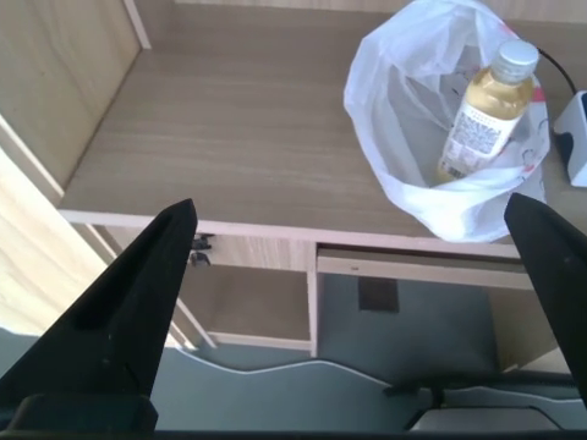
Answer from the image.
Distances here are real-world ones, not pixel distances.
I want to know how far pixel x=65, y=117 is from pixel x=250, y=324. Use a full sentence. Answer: Pixel x=65, y=117 and pixel x=250, y=324 sit about 65.9 centimetres from each other.
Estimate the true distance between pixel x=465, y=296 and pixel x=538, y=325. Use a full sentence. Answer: Taking depth into account, pixel x=465, y=296 and pixel x=538, y=325 are 29.9 centimetres apart.
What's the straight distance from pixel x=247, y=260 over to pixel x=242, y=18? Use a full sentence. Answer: The actual distance between pixel x=247, y=260 and pixel x=242, y=18 is close to 43.6 centimetres.
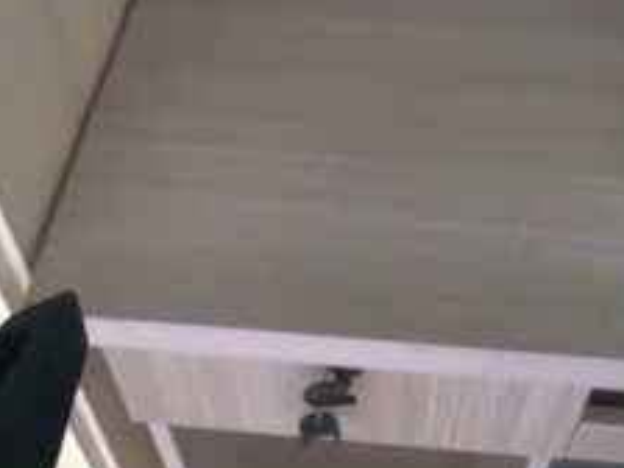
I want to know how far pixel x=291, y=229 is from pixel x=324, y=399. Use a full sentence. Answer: Pixel x=291, y=229 and pixel x=324, y=399 sit about 9.7 centimetres from each other.
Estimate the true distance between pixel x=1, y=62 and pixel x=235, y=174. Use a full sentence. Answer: Taking depth into account, pixel x=1, y=62 and pixel x=235, y=174 are 14.3 centimetres apart.
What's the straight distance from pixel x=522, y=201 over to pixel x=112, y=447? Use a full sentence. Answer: The actual distance between pixel x=522, y=201 and pixel x=112, y=447 is close to 33.8 centimetres.
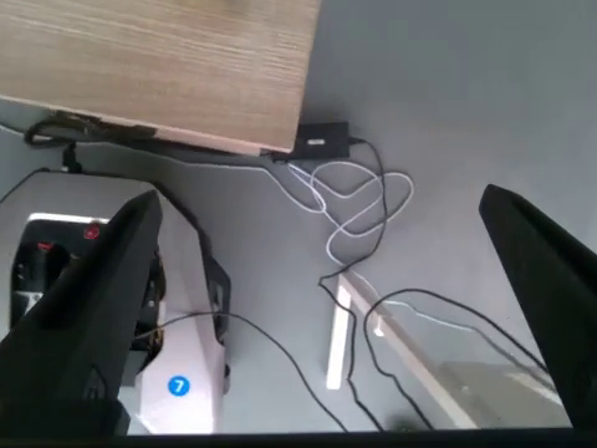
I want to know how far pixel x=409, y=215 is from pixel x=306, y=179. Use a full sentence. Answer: Pixel x=409, y=215 and pixel x=306, y=179 sit about 30.9 centimetres from each other.
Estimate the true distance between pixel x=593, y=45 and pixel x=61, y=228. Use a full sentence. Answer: Taking depth into account, pixel x=593, y=45 and pixel x=61, y=228 are 146.5 centimetres apart.
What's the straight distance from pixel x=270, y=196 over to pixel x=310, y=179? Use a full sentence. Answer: The actual distance between pixel x=270, y=196 and pixel x=310, y=179 is close to 11.7 centimetres.
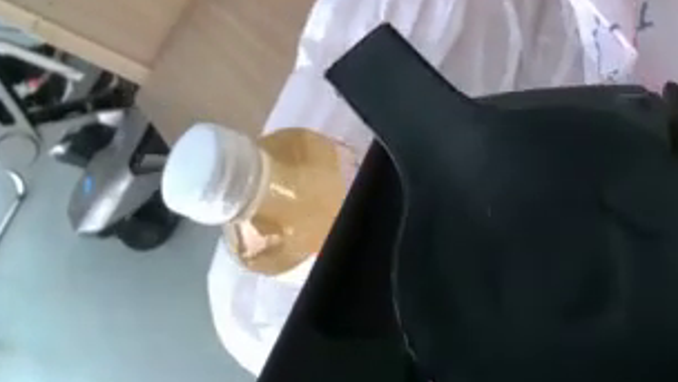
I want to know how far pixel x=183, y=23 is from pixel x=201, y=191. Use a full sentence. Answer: Pixel x=183, y=23 and pixel x=201, y=191 sit about 53.8 centimetres from each other.
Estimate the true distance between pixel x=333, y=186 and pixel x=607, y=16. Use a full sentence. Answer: Taking depth into account, pixel x=333, y=186 and pixel x=607, y=16 are 13.8 centimetres apart.
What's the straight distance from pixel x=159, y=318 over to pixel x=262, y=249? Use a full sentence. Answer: The actual distance between pixel x=159, y=318 and pixel x=262, y=249 is close to 175.7 centimetres.
